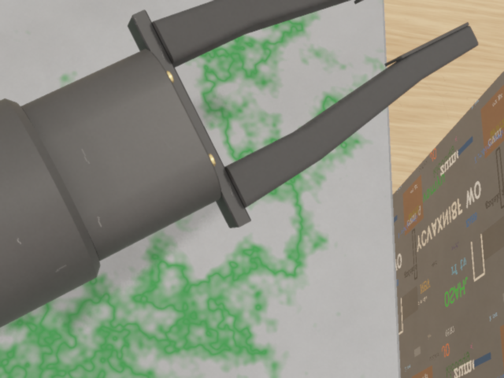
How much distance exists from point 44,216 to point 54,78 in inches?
9.76

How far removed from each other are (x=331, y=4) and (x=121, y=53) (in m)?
0.21

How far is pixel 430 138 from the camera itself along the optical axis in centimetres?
144.9

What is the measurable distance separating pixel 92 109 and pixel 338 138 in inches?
3.77

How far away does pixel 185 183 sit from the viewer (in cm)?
33.8

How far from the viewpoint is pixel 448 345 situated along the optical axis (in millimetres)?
884

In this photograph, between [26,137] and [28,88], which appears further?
[28,88]

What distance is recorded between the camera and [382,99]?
368mm

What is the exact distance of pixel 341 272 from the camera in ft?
1.74

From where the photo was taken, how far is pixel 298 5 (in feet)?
1.19

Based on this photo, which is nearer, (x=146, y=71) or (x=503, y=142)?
(x=146, y=71)

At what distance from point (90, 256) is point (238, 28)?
0.10 m

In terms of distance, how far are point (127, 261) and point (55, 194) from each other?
0.662 ft

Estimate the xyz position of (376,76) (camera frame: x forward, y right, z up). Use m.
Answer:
(0.377, 0.050, 0.045)

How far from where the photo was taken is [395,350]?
1.702 ft

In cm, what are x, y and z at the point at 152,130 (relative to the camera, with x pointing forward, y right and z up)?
(33.5, -3.6, 2.1)

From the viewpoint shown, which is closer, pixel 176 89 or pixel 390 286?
pixel 176 89

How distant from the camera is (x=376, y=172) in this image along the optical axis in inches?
22.07

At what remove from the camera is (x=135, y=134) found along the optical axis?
1.093 ft

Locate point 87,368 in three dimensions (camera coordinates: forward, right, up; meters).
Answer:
(0.480, -0.085, -0.092)

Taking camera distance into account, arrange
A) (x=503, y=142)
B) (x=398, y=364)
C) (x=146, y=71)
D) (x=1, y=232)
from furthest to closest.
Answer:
(x=503, y=142) > (x=398, y=364) > (x=146, y=71) > (x=1, y=232)

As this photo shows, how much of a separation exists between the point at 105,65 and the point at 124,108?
0.23m

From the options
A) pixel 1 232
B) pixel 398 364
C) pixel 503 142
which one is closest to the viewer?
pixel 1 232
